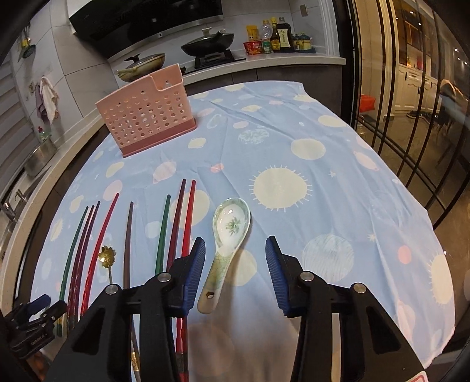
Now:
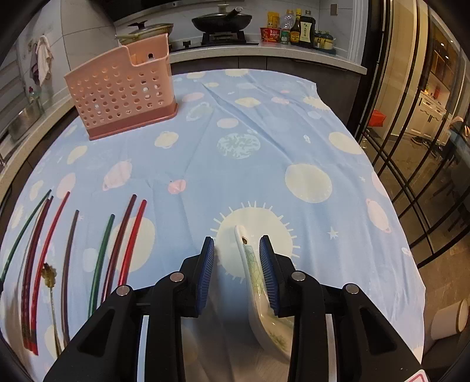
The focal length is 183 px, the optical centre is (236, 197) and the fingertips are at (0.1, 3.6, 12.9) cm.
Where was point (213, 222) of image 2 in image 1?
[249, 181]
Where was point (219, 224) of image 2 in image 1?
[253, 181]
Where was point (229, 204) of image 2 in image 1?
[257, 169]
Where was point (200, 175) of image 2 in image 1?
[232, 158]
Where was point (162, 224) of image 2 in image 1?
[212, 191]
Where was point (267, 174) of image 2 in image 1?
[278, 149]
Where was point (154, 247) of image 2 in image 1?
[210, 205]
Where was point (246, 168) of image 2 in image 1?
[263, 148]
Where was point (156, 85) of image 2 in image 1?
[179, 104]
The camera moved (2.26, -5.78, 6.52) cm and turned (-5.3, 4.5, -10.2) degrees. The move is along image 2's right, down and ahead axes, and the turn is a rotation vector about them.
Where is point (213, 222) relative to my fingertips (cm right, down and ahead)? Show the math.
Same point in image 1: (249, 181)
Lens distortion: small
Corrected for the turn = (249, 181) rotated by (5.3, -4.5, 10.2) degrees = (239, 165)
Parallax in y = 165 − 222 = -57 px
Pixels from centre = 165 − 197 = -32 px
Depth = (focal length × move down − pixels from centre × move ahead) ÷ parallax = (183 × (-5.78) − (-32) × 6.52) ÷ (-57) = (-1057.74 − (-208.64)) ÷ (-57) = -849.1 ÷ (-57) = 14.9 cm
Right of the camera = (x − centre x) × depth ÷ focal length = (213 − 236) × 14.9 ÷ 183 = -1.9 cm
Down from the camera = (y − centre y) × depth ÷ focal length = (222 − 197) × 14.9 ÷ 183 = 2.0 cm
Offset = (right, down, depth) − fingertips = (-1.9, 2.0, 14.9) − (0.1, 3.6, 12.9) = (-2.0, -1.6, 2.0) cm
Between the fingers? no
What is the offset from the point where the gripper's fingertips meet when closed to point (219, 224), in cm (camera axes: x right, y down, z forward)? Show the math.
Same point in image 1: (253, 181)
Lens distortion: small
Corrected for the turn = (253, 181) rotated by (5.3, -4.5, 10.2) degrees = (243, 166)
Parallax in y = 166 − 224 = -58 px
Pixels from centre = 166 − 197 = -31 px
Depth = (focal length × move down − pixels from centre × move ahead) ÷ parallax = (183 × (-5.78) − (-31) × 6.52) ÷ (-58) = (-1057.74 − (-202.12)) ÷ (-58) = -855.62 ÷ (-58) = 14.8 cm
Right of the camera = (x − centre x) × depth ÷ focal length = (219 − 236) × 14.8 ÷ 183 = -1.4 cm
Down from the camera = (y − centre y) × depth ÷ focal length = (224 − 197) × 14.8 ÷ 183 = 2.2 cm
Offset = (right, down, depth) − fingertips = (-1.4, 2.2, 14.8) − (0.1, 3.6, 12.9) = (-1.5, -1.4, 1.9) cm
Between the fingers? no
